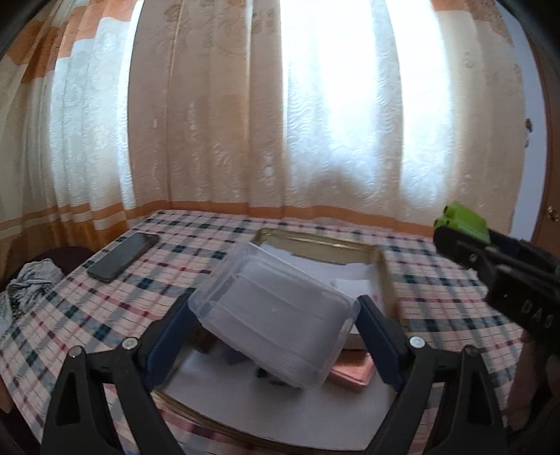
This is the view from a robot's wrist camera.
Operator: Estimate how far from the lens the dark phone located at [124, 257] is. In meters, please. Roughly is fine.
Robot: approx. 0.31 m
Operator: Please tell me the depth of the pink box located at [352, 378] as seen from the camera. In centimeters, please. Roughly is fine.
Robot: approx. 14 cm
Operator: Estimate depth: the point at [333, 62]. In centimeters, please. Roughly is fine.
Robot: approx. 36 cm
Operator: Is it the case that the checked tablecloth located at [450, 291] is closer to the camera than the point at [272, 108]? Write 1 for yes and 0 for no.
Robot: 1
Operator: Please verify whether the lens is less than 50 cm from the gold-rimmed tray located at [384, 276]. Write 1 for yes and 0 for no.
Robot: 1
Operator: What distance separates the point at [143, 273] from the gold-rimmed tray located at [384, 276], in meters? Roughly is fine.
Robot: approx. 0.36 m
